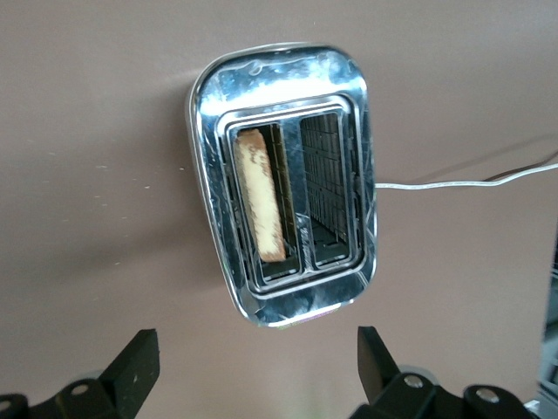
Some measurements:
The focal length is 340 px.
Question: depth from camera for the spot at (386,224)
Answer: 0.557 metres

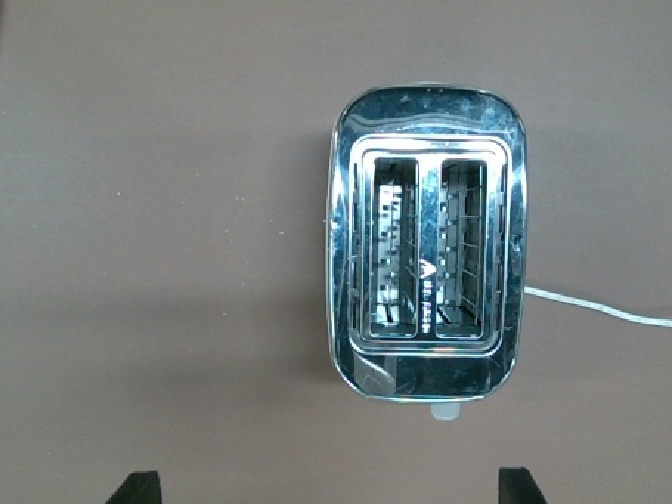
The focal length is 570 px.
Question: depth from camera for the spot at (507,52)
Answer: 0.605 metres

